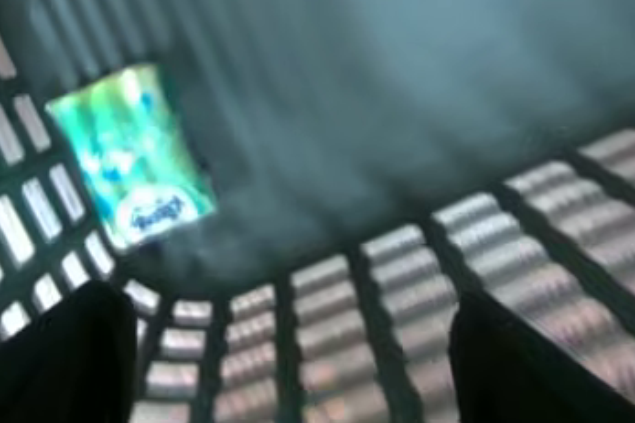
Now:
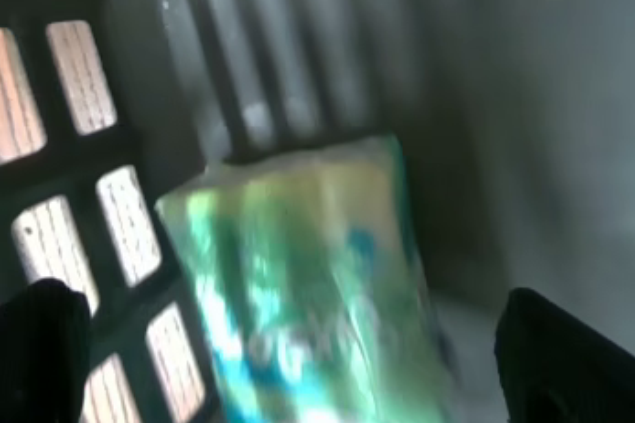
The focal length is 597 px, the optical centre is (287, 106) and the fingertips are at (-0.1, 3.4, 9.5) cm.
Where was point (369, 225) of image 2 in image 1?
[149, 92]
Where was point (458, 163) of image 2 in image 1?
[193, 68]
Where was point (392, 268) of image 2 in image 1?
[162, 109]
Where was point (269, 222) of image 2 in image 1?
[103, 100]
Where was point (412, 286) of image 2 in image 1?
[174, 117]
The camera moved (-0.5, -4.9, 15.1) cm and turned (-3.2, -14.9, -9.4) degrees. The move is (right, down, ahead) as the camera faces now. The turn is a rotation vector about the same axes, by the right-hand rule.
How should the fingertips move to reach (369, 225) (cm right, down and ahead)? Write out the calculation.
In image 1: (149, 92)
Lens distortion: small
Without the rotation = (149, 92) rotated by (3.2, 14.9, 9.4) degrees = (313, 50)
Shift in y = 50 − 225 = -175 px
Pixels from centre = 50 − 106 = -56 px
Depth = (focal length × move down − pixels from centre × move ahead) / shift = (597 × (-4.9) − (-56) × 15.1) / (-175) = (-2925.3 − (-845.6)) / (-175) = -2079.7 / (-175) = 11.9 cm
Right of the camera = (x − centre x) × depth / focal length = (369 − 287) × 11.9 / 597 = 1.6 cm
Down from the camera = (y − centre y) × depth / focal length = (225 − 106) × 11.9 / 597 = 2.4 cm
From the fingertips = (right, down, depth) − fingertips = (1.6, 2.4, 11.9) − (-0.1, 3.4, 9.5) = (1.7, -1.0, 2.4) cm
Is that point where the fingertips would close? no
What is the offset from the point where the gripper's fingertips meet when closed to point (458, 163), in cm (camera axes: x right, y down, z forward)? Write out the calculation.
In image 1: (193, 68)
Lens distortion: small
Without the rotation = (193, 68) rotated by (3.2, 14.9, 9.4) degrees = (359, 33)
Shift in y = 33 − 163 = -130 px
Pixels from centre = 33 − 106 = -73 px
Depth = (focal length × move down − pixels from centre × move ahead) / shift = (597 × (-4.9) − (-73) × 15.1) / (-130) = (-2925.3 − (-1102.3)) / (-130) = -1823 / (-130) = 14.0 cm
Right of the camera = (x − centre x) × depth / focal length = (458 − 287) × 14.0 / 597 = 4.0 cm
Down from the camera = (y − centre y) × depth / focal length = (163 − 106) × 14.0 / 597 = 1.3 cm
From the fingertips = (right, down, depth) − fingertips = (4.0, 1.3, 14.0) − (-0.1, 3.4, 9.5) = (4.1, -2.1, 4.5) cm
Is that point where the fingertips would close? no
